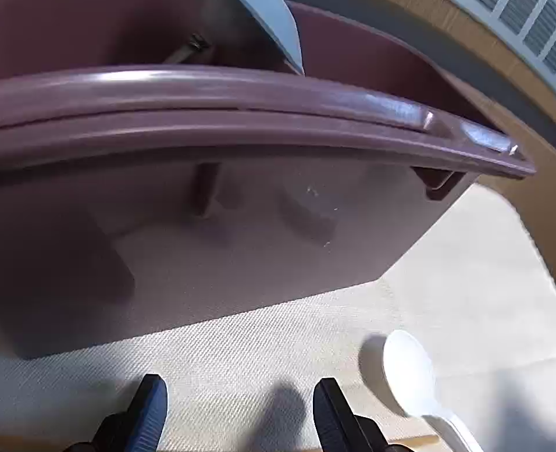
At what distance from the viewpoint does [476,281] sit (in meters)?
0.233

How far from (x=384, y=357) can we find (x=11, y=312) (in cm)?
15.1

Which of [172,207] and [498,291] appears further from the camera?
[498,291]

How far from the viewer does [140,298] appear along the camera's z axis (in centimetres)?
10.0

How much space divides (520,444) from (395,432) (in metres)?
0.112

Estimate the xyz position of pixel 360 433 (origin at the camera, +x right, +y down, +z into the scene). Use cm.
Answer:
(2.3, 5.3, 8.1)

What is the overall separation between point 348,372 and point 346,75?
0.134 metres

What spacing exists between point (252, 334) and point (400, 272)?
106mm

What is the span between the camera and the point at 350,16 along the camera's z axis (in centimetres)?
20.5

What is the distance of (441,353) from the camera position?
174 mm

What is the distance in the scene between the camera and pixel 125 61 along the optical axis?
10.7cm

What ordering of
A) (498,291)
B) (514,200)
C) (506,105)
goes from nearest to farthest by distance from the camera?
(498,291) → (506,105) → (514,200)

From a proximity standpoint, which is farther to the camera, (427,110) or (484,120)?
(484,120)

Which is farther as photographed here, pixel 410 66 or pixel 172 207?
pixel 410 66

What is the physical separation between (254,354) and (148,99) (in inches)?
4.51

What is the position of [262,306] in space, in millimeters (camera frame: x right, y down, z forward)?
(-6, 35, 151)

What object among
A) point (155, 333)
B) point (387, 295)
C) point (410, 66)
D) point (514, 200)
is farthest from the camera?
point (514, 200)

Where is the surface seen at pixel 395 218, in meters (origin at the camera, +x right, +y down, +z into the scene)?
(0.044, -0.004, 0.130)

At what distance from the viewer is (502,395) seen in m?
0.174

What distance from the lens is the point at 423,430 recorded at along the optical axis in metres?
0.140

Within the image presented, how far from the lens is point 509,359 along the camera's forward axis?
196 millimetres

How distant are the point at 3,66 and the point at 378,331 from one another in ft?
0.633

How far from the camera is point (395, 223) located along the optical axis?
0.133 meters
